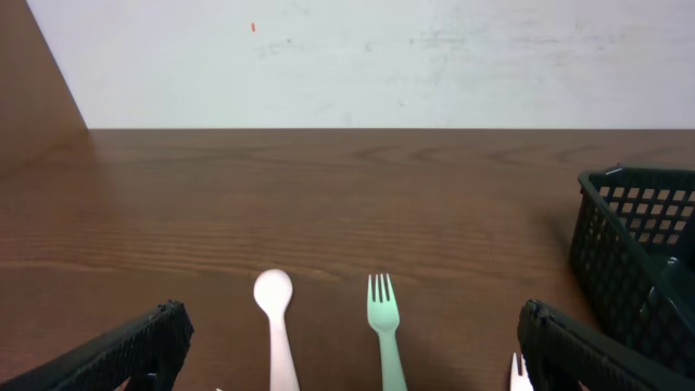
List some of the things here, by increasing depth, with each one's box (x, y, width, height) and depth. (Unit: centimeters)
- green fork: [367, 274, 40, 117], 28.6 cm
- dark green plastic basket: [570, 166, 125, 212], 32.1 cm

